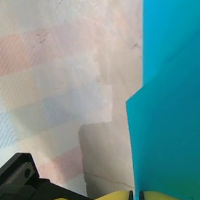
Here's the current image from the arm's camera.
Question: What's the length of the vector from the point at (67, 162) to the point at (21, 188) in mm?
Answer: Estimated: 44 millimeters.

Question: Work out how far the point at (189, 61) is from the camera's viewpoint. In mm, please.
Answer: Its depth is about 64 millimeters.

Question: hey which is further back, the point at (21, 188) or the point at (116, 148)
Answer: The point at (21, 188), it's more distant.

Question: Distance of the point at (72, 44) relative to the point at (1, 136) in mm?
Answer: Somewhere around 318 millimeters.

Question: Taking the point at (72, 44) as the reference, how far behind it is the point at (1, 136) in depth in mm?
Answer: The point at (1, 136) sits 281 millimeters further back.

